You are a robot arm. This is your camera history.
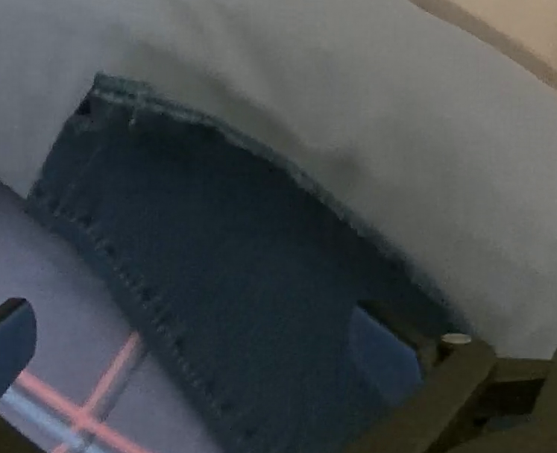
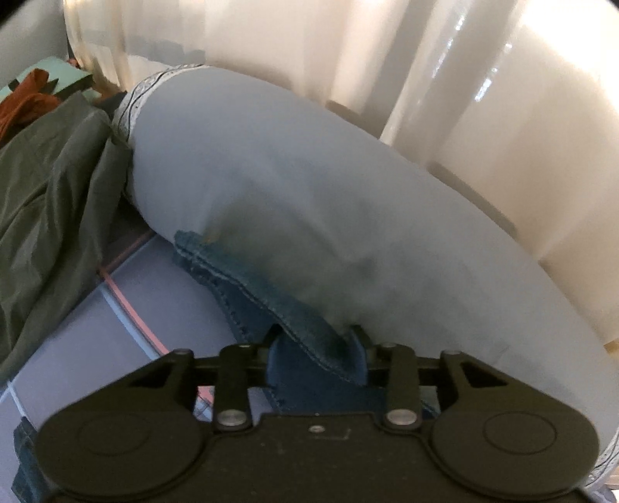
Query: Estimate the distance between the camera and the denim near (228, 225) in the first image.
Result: Approximately 8.2 in.
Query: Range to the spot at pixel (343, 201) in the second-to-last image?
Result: Approximately 7.7 in.
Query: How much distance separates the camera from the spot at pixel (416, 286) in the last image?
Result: Approximately 5.5 in.
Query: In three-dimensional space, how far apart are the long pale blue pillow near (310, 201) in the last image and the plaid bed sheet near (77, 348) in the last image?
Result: Approximately 9.7 in.
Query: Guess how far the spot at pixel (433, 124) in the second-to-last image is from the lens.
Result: Approximately 7.1 in.
